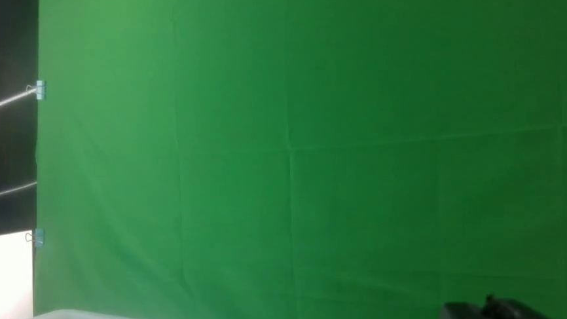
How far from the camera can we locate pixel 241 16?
2.774 feet

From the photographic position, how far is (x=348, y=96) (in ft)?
2.509

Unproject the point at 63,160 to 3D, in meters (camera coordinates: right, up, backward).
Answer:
(-0.377, -0.001, -1.008)

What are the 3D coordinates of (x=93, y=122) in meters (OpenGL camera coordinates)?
(-0.313, 0.060, -0.976)

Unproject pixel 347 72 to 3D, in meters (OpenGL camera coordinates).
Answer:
(0.081, 0.111, -0.767)

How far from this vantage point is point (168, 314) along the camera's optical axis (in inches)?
35.25

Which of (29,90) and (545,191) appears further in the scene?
(29,90)

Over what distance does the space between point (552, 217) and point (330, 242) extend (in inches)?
10.33

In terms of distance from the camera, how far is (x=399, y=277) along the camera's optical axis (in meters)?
0.730

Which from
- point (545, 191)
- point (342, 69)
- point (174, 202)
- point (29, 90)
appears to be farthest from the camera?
point (29, 90)

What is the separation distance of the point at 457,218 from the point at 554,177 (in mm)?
111

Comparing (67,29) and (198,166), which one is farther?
(67,29)

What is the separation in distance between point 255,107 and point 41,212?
0.465 meters

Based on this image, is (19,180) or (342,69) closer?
(342,69)

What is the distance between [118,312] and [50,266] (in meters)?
0.169

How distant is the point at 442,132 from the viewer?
708 mm

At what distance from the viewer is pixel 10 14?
1.053 m

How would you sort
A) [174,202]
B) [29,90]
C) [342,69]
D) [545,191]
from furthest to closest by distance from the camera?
1. [29,90]
2. [174,202]
3. [342,69]
4. [545,191]

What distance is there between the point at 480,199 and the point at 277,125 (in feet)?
0.924

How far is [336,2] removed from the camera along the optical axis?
77.8 cm

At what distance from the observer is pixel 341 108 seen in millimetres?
769

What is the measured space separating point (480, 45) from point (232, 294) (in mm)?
463

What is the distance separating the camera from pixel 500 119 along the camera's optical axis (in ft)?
2.229
